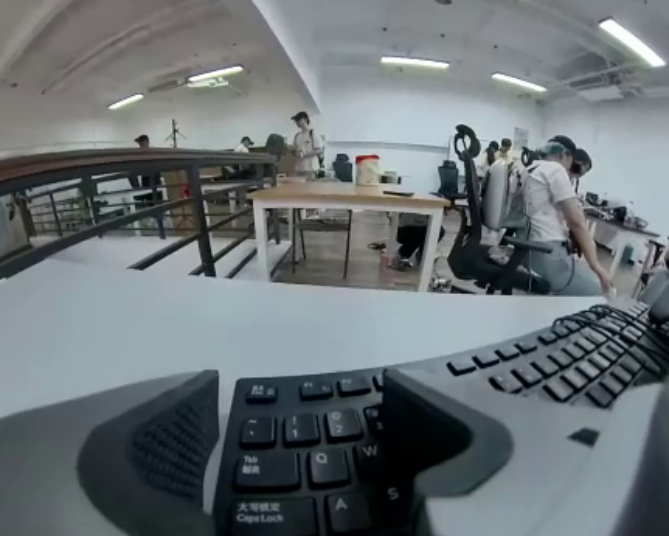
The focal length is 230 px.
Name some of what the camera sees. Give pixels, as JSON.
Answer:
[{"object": "keyboard", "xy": [287, 491]}]

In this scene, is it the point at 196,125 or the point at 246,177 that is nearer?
the point at 246,177

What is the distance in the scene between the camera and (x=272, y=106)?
4.565 metres

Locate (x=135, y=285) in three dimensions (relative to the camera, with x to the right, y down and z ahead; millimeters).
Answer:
(-256, 24, 242)

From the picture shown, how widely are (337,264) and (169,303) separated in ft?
6.431

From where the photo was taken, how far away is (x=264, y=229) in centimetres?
118.9

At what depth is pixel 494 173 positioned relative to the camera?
1097 millimetres

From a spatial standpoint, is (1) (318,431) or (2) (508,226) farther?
(2) (508,226)

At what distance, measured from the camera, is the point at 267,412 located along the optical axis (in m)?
0.107

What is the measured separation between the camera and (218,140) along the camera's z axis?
4.838 metres

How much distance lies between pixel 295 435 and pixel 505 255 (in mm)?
1470

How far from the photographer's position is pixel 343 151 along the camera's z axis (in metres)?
5.147

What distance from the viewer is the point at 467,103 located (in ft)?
14.397

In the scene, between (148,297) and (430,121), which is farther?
(430,121)

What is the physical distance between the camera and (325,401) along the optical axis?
11.7 cm

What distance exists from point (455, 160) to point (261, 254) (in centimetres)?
550.9

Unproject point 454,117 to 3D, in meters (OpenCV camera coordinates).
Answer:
(2.774, -3.348, 4.564)

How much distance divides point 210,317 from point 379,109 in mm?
5805
